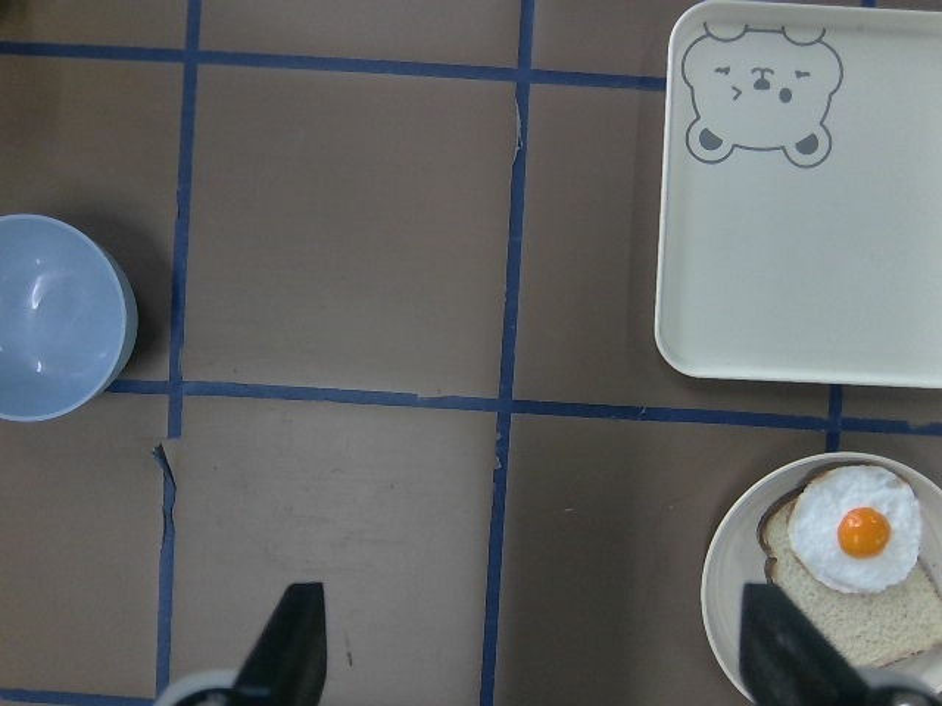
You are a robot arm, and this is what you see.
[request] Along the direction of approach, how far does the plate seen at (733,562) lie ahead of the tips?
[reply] 32.2 cm.
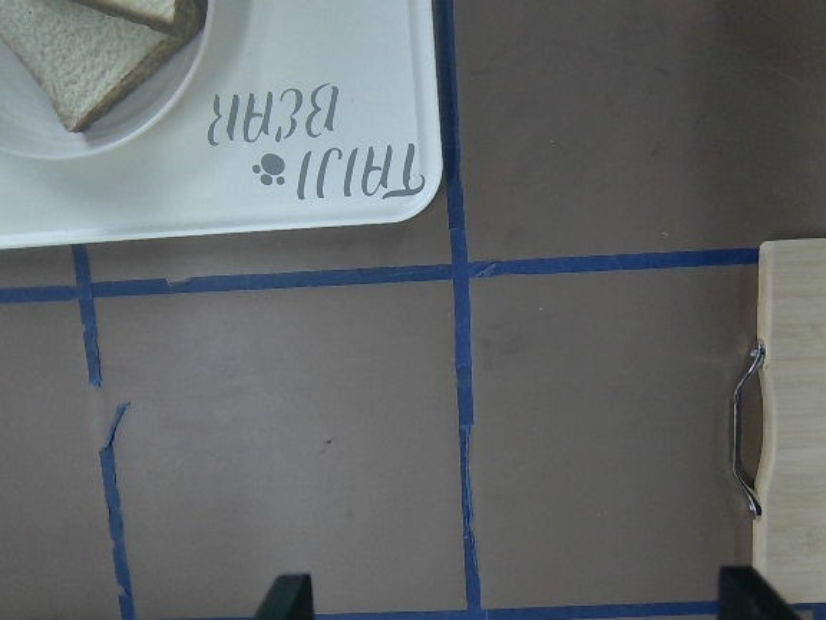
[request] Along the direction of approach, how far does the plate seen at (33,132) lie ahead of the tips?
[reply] 27.5 cm.
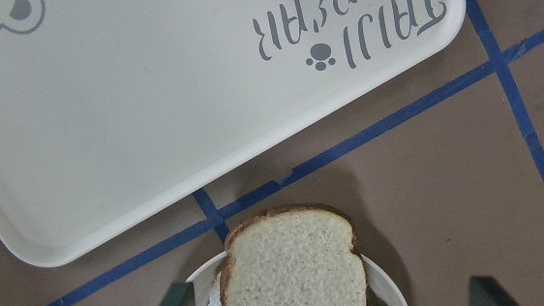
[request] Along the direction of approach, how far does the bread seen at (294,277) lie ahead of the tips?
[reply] 14.7 cm.
